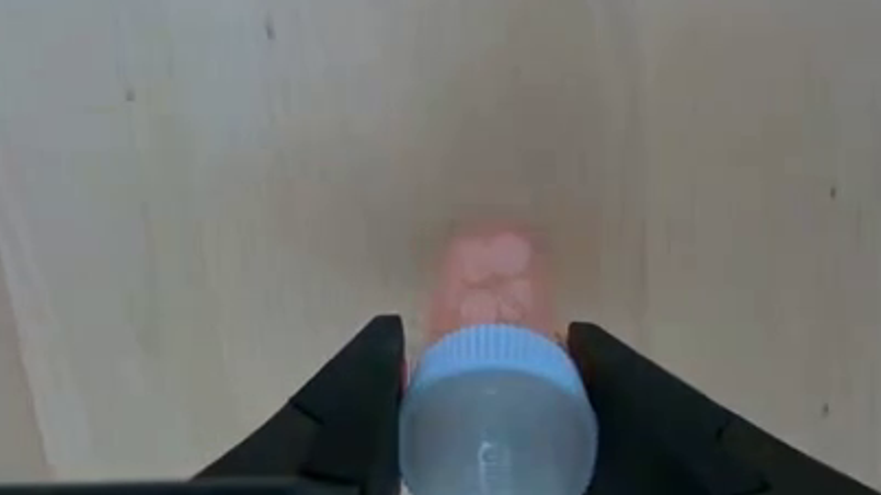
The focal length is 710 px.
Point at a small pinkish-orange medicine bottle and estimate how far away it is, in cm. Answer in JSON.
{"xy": [492, 281], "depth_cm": 14.6}
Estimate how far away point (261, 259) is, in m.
0.151
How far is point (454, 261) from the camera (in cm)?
14.7
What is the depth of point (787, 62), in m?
0.135
